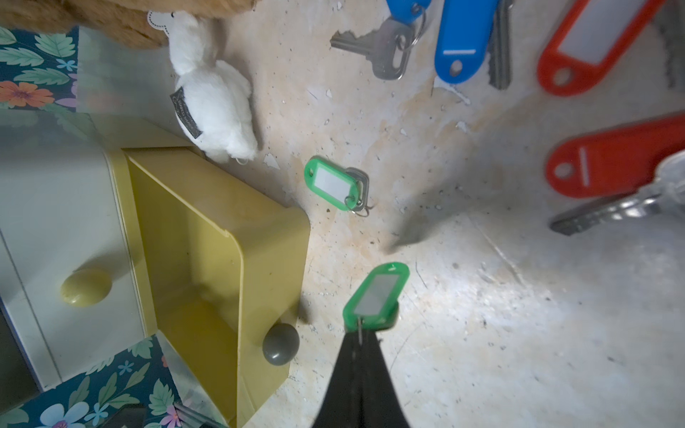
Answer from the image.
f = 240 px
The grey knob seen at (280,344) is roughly 3 cm across.
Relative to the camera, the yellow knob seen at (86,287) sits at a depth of 19 cm.
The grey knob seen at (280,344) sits 18 cm from the camera.
